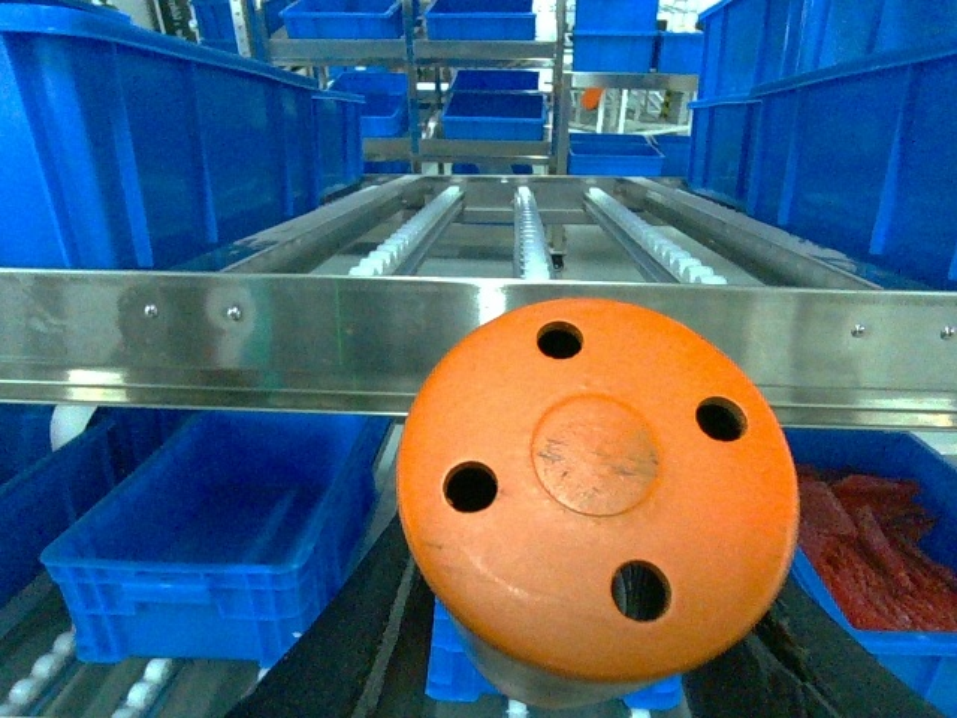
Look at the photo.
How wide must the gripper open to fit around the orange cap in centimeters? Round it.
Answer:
4
